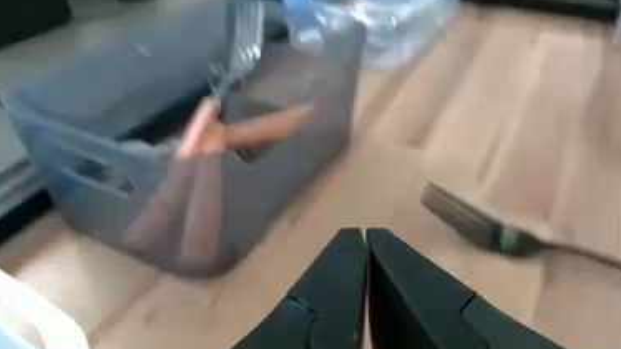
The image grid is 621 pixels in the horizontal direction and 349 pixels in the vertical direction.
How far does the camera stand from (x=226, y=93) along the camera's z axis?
14.67 inches

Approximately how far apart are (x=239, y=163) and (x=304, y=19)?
17.0 centimetres

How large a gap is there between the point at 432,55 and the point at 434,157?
177mm

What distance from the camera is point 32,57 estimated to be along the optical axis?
8.660 feet

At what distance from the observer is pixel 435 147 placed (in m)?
0.385

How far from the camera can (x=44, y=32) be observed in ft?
9.533

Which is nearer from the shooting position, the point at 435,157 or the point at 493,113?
the point at 435,157

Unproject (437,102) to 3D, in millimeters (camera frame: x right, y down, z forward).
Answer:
(104, -60, 439)

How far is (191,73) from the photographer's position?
0.420m

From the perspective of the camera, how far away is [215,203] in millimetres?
255

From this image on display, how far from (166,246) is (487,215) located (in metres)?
0.183

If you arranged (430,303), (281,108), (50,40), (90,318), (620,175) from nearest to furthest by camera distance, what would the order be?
(430,303)
(90,318)
(620,175)
(281,108)
(50,40)

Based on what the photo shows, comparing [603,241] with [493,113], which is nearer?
[603,241]

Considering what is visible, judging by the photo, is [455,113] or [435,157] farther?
[455,113]

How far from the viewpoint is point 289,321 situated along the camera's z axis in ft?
0.219

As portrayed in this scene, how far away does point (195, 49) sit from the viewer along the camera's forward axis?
41.4 centimetres

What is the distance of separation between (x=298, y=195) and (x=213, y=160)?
10.6 cm

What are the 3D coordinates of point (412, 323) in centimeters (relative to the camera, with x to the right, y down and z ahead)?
(1.3, 2.0, 7.1)

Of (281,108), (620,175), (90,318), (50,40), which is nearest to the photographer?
(90,318)

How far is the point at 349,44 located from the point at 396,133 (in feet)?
0.256

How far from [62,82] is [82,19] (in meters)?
3.121

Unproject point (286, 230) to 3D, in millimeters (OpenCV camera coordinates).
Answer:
(-14, 32, 316)

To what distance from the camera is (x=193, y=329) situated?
25.9 centimetres
